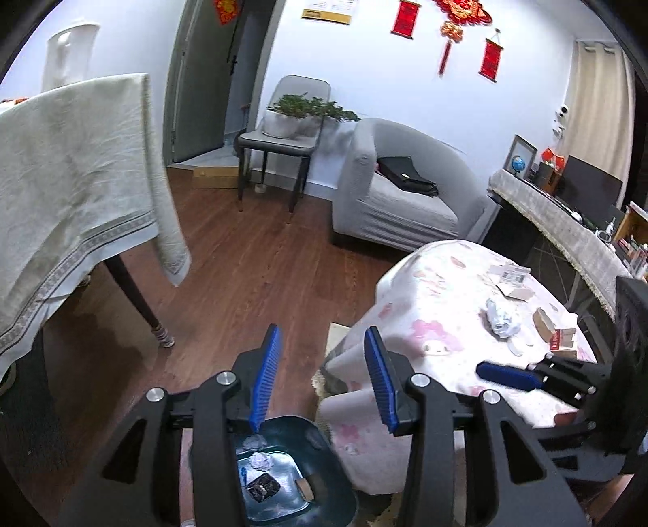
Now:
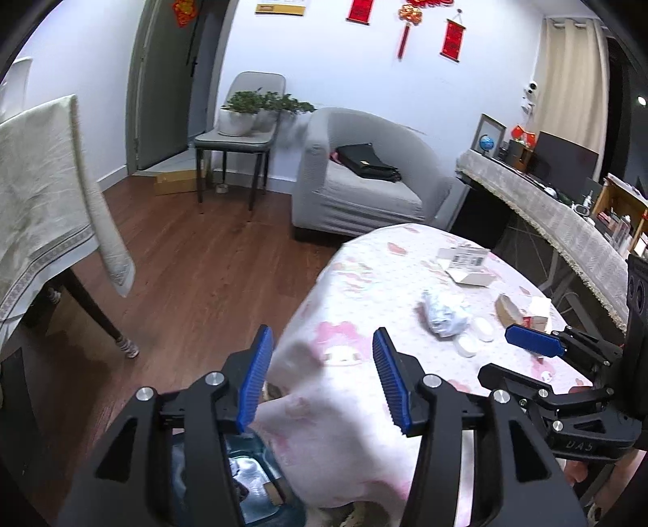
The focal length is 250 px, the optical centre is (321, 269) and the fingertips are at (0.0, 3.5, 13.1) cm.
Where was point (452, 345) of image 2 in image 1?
[507, 346]
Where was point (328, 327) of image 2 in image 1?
[422, 324]
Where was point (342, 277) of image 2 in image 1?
[425, 283]
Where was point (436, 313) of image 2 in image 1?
[498, 318]
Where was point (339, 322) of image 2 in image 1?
[430, 321]
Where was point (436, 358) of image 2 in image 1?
[495, 355]
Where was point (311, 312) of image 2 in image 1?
[402, 311]
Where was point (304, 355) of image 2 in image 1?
[397, 348]
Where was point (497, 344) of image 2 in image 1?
[536, 348]
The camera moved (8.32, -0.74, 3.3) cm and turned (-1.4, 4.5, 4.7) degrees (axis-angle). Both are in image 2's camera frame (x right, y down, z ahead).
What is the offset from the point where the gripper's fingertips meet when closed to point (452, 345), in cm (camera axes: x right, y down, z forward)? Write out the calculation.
Match in image 1: (507, 346)
Lens distortion: too large to triangulate
Depth by eye ≈ 22.2 cm
Right of the camera ≈ 13.5 cm
Down from the camera ≈ 7.9 cm
Offset = (right, down, depth) - fingertips = (13.5, 7.9, 22.2) - (0.0, 3.5, 13.1) = (13.5, 4.4, 9.1) cm
Between the fingers? no
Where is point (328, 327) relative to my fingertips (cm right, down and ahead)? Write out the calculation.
Match in image 1: (422, 324)
Lens distortion: too large to triangulate
Depth by eye ≈ 21.3 cm
Right of the camera ≈ 0.5 cm
Down from the camera ≈ 5.1 cm
Offset = (right, down, depth) - fingertips = (0.5, 5.1, 21.3) - (0.0, 3.5, 13.1) = (0.5, 1.6, 8.2) cm
Between the fingers? no
